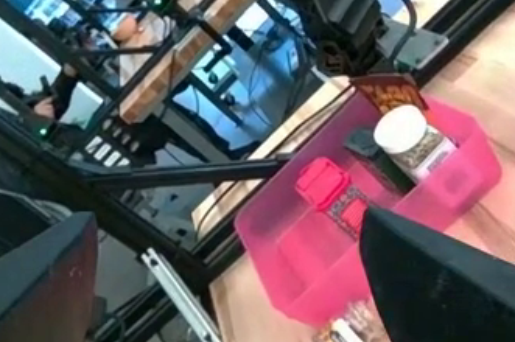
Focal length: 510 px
Question: How much jaw opening does the spice jar at pixel (409, 140) require (millimeters)? No need to be exact. Just the number.
Answer: 43

Question: How long is the spice jar at pixel (409, 140) physically (millimeters)? No need to be exact. Just the number.
Answer: 63

Question: Depth estimate for the spice jar at pixel (409, 140), please. I need it in millimeters. No need to be exact. Just the number.
Answer: 434

